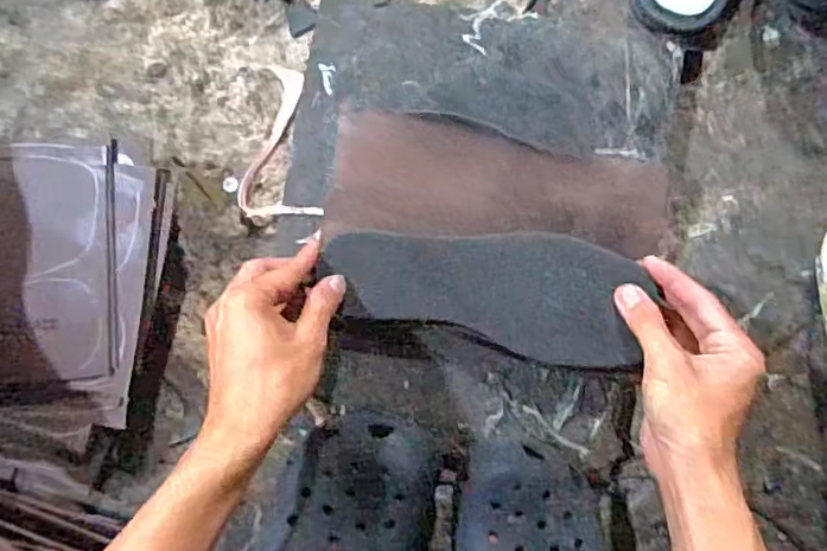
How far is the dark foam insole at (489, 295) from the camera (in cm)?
49.6
